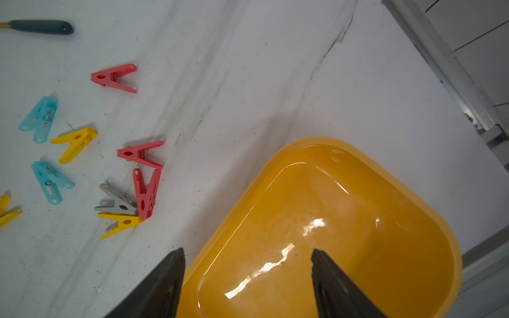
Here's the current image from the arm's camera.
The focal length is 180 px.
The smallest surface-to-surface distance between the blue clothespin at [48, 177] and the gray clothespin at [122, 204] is 4.5 cm.
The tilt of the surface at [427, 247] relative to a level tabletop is 77°.
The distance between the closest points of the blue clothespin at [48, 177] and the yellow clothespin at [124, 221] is 5.4 cm.
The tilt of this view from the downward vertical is 4°.
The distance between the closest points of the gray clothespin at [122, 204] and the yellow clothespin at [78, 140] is 5.2 cm.
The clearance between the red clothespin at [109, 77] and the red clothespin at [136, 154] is 6.0 cm.
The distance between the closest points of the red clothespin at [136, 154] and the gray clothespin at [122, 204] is 3.7 cm.
